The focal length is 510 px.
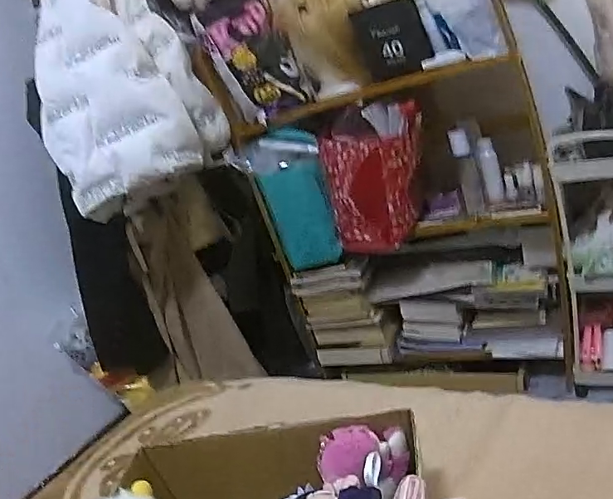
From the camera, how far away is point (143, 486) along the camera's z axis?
0.351 metres

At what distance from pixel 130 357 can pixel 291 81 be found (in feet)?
2.698

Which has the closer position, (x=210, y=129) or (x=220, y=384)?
(x=220, y=384)

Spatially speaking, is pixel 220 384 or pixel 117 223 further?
pixel 117 223

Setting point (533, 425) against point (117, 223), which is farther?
point (117, 223)

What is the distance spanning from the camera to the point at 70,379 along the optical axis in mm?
1345

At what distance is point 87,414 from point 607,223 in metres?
1.474

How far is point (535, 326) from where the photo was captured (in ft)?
3.678

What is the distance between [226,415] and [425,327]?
0.693 metres

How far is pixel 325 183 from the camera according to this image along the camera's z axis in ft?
3.710

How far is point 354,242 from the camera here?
1.149 metres

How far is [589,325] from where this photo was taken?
1078 mm

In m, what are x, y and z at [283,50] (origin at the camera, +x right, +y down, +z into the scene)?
(-0.038, -0.482, 1.170)

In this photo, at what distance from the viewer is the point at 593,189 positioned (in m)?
1.065

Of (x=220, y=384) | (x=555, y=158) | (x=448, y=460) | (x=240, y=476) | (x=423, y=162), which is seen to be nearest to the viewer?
(x=240, y=476)

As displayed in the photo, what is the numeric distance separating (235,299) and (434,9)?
2.944 ft

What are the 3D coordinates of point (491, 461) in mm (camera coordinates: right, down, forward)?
(183, 189, 435)

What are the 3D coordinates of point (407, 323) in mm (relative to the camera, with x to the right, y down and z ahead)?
(252, 174, 1241)

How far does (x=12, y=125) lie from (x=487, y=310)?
1.394 metres

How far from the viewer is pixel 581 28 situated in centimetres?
101.2

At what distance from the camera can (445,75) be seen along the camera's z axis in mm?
983

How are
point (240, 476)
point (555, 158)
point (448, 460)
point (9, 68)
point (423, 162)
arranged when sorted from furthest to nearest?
point (9, 68), point (423, 162), point (555, 158), point (448, 460), point (240, 476)

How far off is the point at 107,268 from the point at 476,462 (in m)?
1.046
